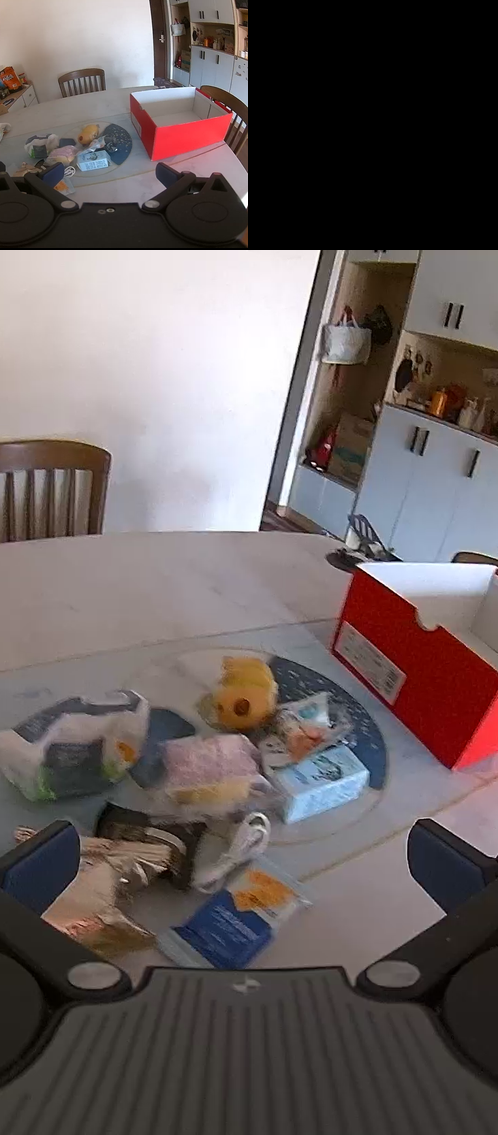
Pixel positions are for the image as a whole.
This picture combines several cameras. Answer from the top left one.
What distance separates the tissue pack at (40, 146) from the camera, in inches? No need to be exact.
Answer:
Roughly 15in.
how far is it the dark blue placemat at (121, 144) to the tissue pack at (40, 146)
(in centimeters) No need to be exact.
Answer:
That's roughly 24cm.
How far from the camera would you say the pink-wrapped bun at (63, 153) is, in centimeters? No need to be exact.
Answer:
Depth: 33cm.
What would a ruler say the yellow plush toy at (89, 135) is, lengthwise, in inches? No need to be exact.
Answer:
around 3in
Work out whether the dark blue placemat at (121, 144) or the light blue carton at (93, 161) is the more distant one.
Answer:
The dark blue placemat is the farther one.
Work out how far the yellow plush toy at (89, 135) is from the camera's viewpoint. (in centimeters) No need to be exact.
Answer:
It's roughly 40cm from the lens.
